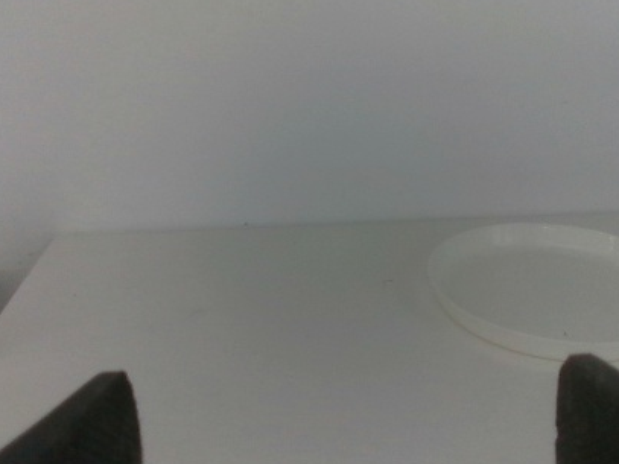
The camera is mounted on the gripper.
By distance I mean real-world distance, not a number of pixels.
Operator: Determine the distance from point 295,174 to point 443,244.
Robot: Roughly 15.9 cm.
Operator: Tell me if point 254,55 is beyond 24 cm from the camera.
Robot: Yes.
Operator: Which is closer: point 257,230, point 443,244?
Robot: Point 443,244.
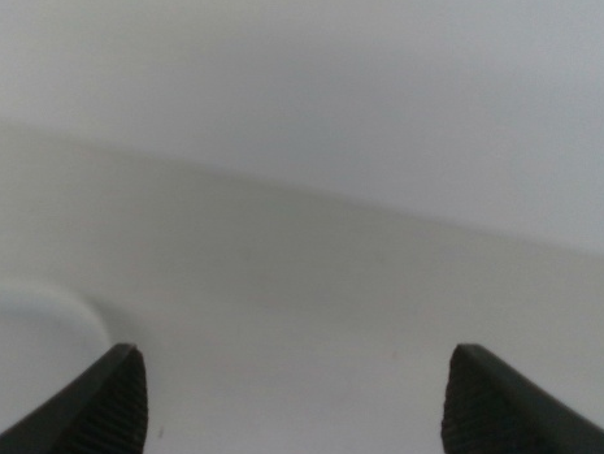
Operator: Determine the distance from point 539,345 to point 192,284.
Robot: Roughly 29.5 cm.
Operator: Tell me if point 455,237 is beyond 100 cm from the camera.
Robot: No.
Operator: Which is closer: point 334,349, point 165,130?
Robot: Point 334,349.
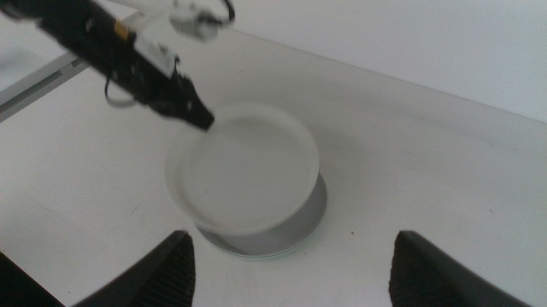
Operator: Determine the distance from the white bowl seen at 248,170 to the grey-blue bowl seen at 312,212.
Robot: Roughly 10.4 cm.
Operator: Tell me if the white bowl seen at 248,170 is beyond 30 cm from the camera.
Robot: Yes.
Operator: Which is closer: point 267,68, the grey-blue bowl seen at 312,212?
Robot: The grey-blue bowl seen at 312,212.
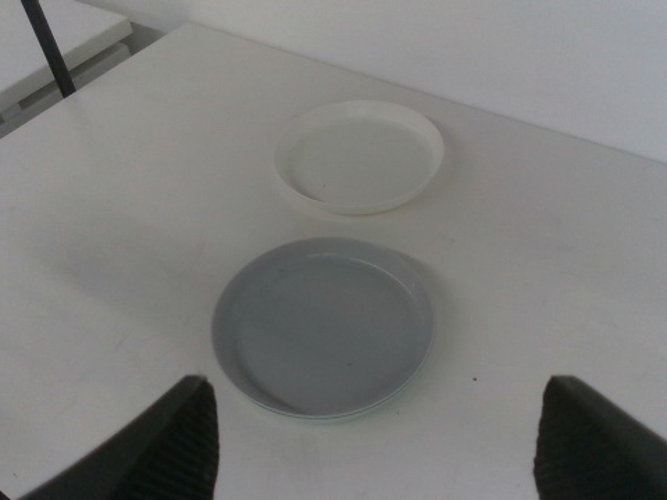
Operator: Determine the distance from point 635,171 to the white bowl seen at 360,156.
Robot: Roughly 28.1 cm.
Operator: Tell me if the grey-blue bowl seen at 321,327 is beyond 34 cm from the camera.
Robot: Yes.
Operator: Which is closer: point 292,459, the white bowl seen at 360,156?
Robot: Point 292,459.
